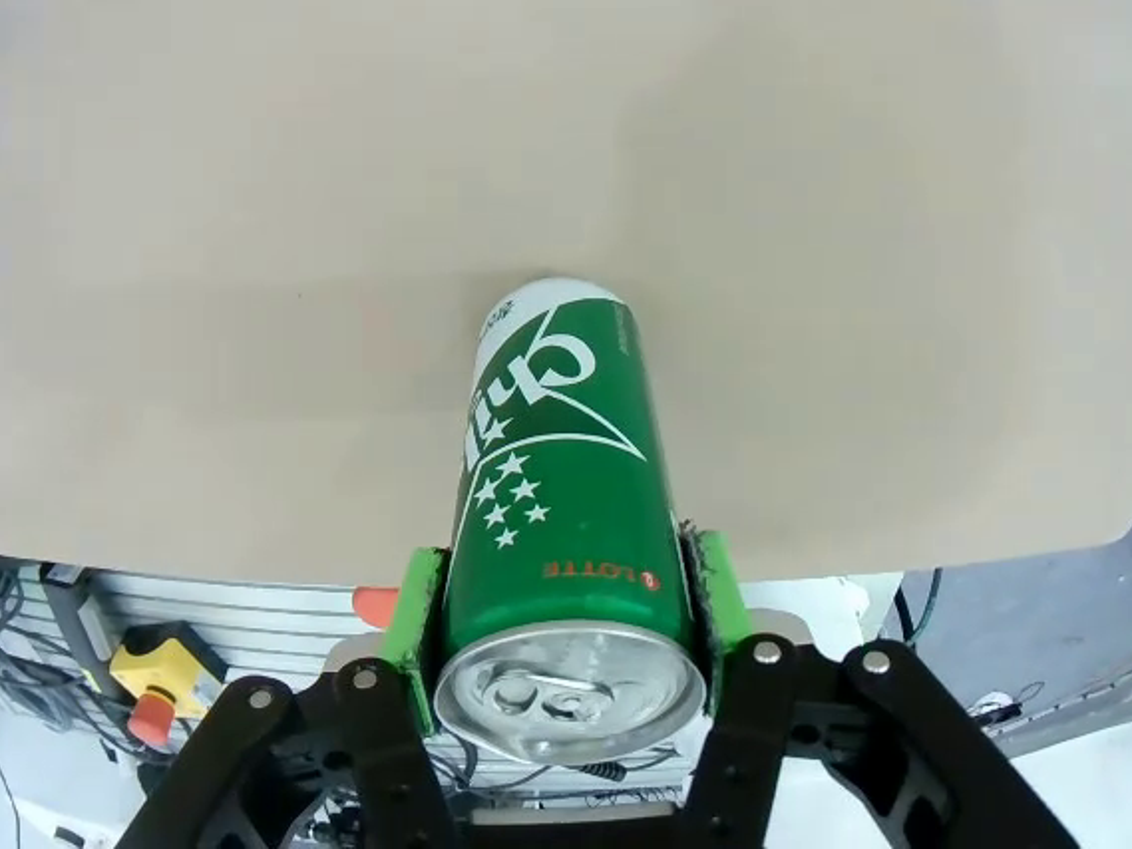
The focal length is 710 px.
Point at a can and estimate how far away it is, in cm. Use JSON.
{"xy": [569, 671], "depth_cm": 11.3}
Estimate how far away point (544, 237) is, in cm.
21.4
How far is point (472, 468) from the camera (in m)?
0.149
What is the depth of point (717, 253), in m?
0.218
